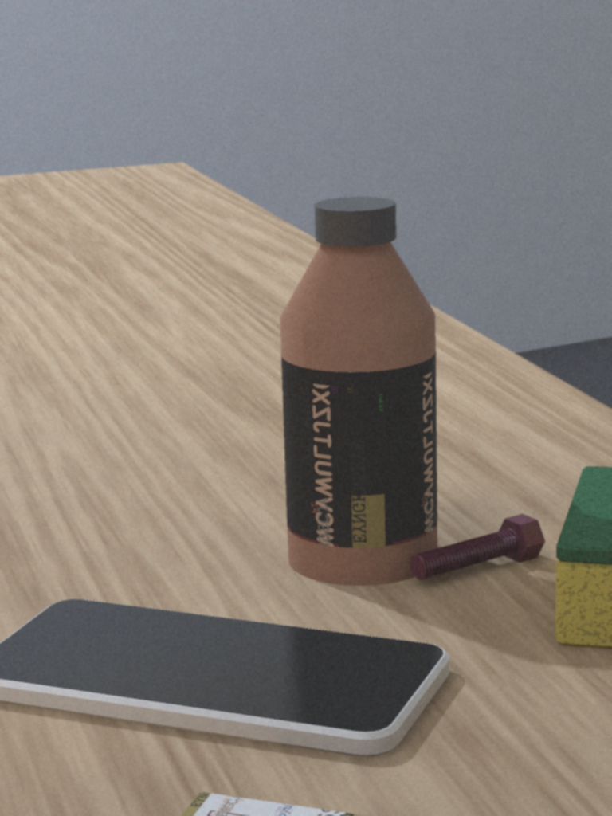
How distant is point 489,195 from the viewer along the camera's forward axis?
451.8 centimetres

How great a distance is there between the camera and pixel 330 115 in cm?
426.2

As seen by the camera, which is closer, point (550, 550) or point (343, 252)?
point (343, 252)

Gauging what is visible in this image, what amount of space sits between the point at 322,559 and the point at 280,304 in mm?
467

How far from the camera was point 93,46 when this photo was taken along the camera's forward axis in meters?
3.956

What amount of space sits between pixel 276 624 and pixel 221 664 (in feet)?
0.119

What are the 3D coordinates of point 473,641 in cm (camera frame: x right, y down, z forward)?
(5.8, 8.1, 62.8)

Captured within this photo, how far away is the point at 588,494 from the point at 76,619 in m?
0.189

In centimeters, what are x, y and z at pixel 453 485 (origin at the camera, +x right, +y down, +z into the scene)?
(6.4, 3.4, 78.8)

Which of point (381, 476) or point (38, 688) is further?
point (381, 476)

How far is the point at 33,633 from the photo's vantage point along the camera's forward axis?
0.625 m

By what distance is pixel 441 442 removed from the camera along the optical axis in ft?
2.784

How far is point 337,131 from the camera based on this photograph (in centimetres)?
428.0

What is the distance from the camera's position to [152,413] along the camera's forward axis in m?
0.910

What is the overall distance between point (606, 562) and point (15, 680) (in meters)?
0.198

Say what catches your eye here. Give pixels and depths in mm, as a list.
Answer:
- bolt [507,543]: 693 mm

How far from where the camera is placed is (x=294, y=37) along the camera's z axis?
13.685 feet
